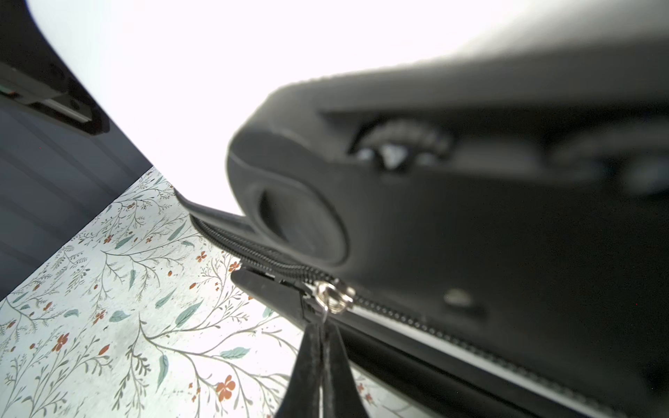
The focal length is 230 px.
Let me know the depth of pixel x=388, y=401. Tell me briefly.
Estimated at 140 millimeters.
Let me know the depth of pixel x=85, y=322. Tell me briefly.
Estimated at 277 millimeters.
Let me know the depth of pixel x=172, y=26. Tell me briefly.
Estimated at 61 millimeters.
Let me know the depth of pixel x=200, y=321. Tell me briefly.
Estimated at 222 millimeters.
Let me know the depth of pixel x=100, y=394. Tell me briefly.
Estimated at 208 millimeters.
